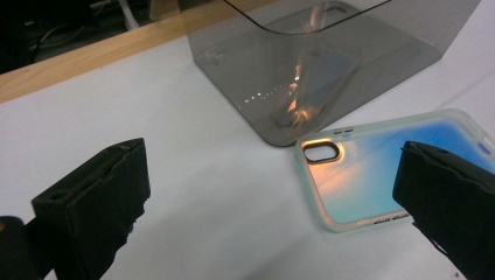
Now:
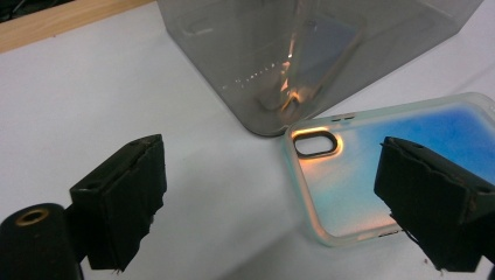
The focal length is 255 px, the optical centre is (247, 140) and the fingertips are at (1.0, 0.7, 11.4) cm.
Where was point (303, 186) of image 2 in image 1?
[312, 186]
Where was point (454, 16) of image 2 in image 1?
[437, 45]
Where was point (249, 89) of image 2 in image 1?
[265, 107]
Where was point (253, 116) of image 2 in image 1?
[269, 130]
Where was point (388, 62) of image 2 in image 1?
[380, 84]
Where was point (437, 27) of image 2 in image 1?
[422, 54]
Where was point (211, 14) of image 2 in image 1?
[232, 46]
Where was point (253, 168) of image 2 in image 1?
[271, 172]
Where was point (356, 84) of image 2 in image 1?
[354, 103]
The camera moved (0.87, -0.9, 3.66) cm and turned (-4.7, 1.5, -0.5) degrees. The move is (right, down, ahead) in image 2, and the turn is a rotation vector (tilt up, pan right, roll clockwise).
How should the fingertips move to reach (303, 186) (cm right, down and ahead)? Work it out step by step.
In image 1: (312, 186)
Lens distortion: small
Without the rotation = (312, 186) rotated by (4.7, -1.5, 0.5) degrees = (304, 165)
Disparity in y = 165 - 186 = -21 px
Pixels from centre = 165 - 140 = 25 px
Depth = (focal length · move down - pixels from centre · move ahead) / disparity = (255 · (-0.9) - 25 · 3.66) / (-21) = (-229.5 - 91.5) / (-21) = -321 / (-21) = 15.3 cm
Right of the camera = (x - centre x) · depth / focal length = (303 - 247) · 15.3 / 255 = 3.4 cm
Down from the camera = (y - centre y) · depth / focal length = (186 - 140) · 15.3 / 255 = 2.8 cm
From the fingertips = (right, down, depth) - fingertips = (3.4, 2.8, 15.3) - (1.0, 0.7, 11.4) = (2.4, 2.1, 3.9) cm
If I closed now, would that point be between the fingertips? no
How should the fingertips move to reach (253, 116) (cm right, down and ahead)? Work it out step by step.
In image 1: (269, 130)
Lens distortion: small, but the parallax is too slight for a reliable depth
Depth by eye ≈ 16.1 cm
Right of the camera = (x - centre x) · depth / focal length = (253 - 247) · 16.1 / 255 = 0.4 cm
Down from the camera = (y - centre y) · depth / focal length = (116 - 140) · 16.1 / 255 = -1.5 cm
From the fingertips = (right, down, depth) - fingertips = (0.4, -1.5, 16.1) - (1.0, 0.7, 11.4) = (-0.6, -2.2, 4.7) cm
If I closed now, would that point be between the fingertips? no
